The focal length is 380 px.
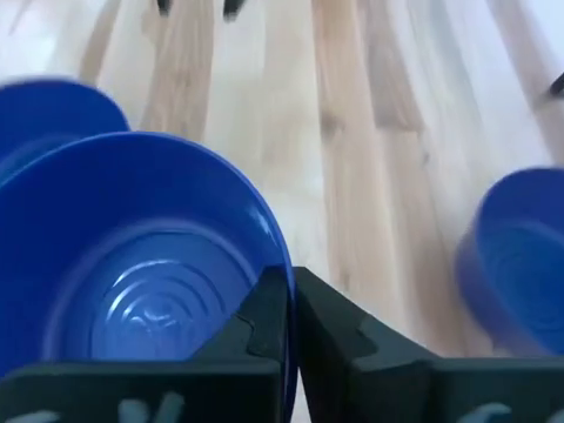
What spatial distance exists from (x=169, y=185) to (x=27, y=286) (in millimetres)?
60

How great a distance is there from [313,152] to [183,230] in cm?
15.6

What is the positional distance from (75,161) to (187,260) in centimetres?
5.0

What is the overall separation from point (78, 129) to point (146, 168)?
0.522ft

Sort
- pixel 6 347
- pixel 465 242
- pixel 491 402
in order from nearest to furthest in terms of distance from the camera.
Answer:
pixel 491 402 → pixel 6 347 → pixel 465 242

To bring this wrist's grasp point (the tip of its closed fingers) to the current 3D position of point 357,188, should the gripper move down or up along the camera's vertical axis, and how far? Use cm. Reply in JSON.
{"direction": "up", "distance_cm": 3.4}

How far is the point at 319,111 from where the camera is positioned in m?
0.295

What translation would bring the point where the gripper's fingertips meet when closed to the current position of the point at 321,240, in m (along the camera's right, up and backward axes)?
(0.023, 0.001, -0.134)

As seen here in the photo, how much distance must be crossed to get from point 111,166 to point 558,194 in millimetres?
253

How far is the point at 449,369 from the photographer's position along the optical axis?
0.037 metres

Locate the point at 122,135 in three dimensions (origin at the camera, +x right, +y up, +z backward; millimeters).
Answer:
(-50, 24, -117)

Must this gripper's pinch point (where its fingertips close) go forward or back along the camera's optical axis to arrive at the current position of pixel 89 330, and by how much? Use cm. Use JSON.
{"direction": "forward", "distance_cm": 2.1}

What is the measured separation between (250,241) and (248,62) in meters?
0.225

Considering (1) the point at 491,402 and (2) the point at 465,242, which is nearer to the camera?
(1) the point at 491,402

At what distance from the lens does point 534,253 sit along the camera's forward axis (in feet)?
0.830

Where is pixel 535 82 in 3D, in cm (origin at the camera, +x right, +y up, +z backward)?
(21.0, 10.7, -33.3)

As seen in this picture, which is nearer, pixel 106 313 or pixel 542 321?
pixel 106 313

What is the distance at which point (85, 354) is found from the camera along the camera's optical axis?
128 mm

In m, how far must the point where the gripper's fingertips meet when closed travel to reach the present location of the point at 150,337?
0.056

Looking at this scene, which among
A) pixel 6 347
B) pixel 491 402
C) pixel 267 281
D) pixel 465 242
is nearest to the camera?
pixel 491 402

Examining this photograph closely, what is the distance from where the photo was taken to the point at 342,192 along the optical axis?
0.262 m

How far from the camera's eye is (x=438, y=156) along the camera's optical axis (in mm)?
286

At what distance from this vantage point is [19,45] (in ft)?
0.964

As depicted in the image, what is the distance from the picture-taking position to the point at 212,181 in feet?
0.396

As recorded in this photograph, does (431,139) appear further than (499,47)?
No

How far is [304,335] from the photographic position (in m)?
0.085

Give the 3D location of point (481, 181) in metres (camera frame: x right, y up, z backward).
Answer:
(0.140, 0.021, -0.280)
